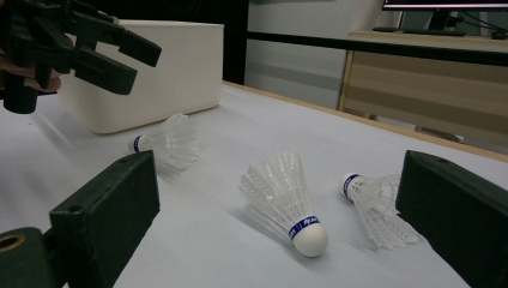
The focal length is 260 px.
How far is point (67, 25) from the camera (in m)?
0.232
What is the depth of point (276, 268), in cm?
18.3
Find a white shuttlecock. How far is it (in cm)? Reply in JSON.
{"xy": [272, 184], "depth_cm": 21.1}
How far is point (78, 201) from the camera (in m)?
0.060
